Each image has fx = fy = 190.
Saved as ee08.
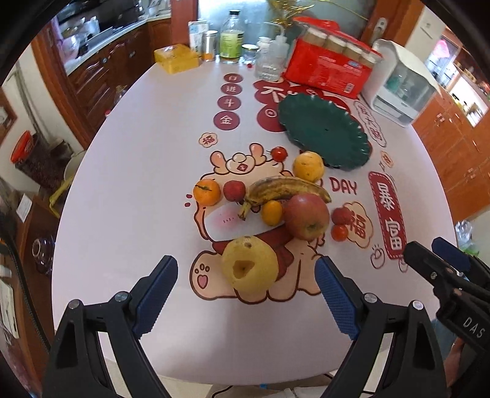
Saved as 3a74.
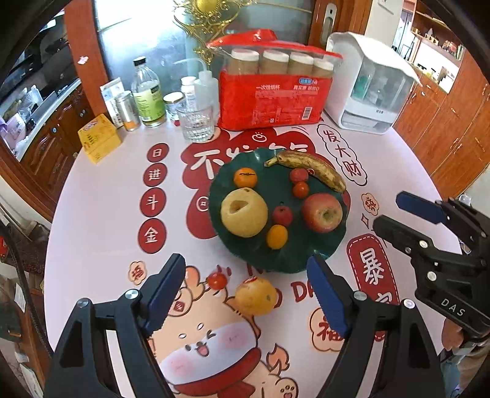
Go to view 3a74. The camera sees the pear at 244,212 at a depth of 254 mm.
